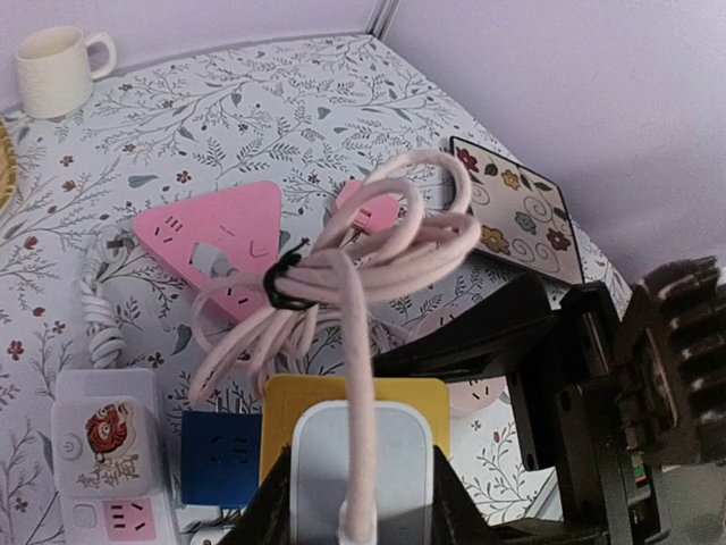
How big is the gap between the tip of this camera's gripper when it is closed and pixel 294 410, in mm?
28

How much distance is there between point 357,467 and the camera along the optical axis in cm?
6.7

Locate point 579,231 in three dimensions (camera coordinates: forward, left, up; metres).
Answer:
(0.558, -0.356, 0.059)

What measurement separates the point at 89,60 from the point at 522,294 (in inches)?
21.31

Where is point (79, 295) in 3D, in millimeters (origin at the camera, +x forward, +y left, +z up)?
(268, 237, -24)

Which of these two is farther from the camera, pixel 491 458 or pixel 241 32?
pixel 241 32

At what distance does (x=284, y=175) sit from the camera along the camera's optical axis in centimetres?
41.0

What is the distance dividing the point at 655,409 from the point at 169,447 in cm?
28.6

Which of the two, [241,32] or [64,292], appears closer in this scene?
[64,292]

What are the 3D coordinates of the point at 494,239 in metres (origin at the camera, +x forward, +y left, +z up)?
(0.454, -0.165, 0.035)

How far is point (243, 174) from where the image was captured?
393 millimetres

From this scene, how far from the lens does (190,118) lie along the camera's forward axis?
0.411 metres

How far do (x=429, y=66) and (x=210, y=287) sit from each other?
2.203 ft

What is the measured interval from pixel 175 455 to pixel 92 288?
151 millimetres

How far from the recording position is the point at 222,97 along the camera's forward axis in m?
0.450

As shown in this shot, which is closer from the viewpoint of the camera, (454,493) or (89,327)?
(454,493)

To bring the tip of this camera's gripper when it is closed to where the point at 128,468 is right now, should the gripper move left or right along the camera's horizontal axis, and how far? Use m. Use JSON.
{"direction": "left", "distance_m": 0.118}

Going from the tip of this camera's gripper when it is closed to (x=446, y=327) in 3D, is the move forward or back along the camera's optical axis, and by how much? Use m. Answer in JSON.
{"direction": "forward", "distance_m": 0.039}

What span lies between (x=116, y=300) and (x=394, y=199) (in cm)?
29.7

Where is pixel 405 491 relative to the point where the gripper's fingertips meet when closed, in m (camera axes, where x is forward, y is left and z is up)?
(-0.024, -0.009, 0.006)

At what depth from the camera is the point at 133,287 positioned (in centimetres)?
29.0

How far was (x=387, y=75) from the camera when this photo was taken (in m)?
0.608

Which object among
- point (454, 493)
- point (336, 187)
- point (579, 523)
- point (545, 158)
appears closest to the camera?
point (454, 493)

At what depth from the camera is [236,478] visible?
19.5 cm

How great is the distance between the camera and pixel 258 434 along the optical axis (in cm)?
21.4

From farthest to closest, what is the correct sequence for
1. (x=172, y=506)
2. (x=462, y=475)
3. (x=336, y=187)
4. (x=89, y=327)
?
(x=336, y=187)
(x=462, y=475)
(x=89, y=327)
(x=172, y=506)

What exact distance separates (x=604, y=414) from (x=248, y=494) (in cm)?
19.0
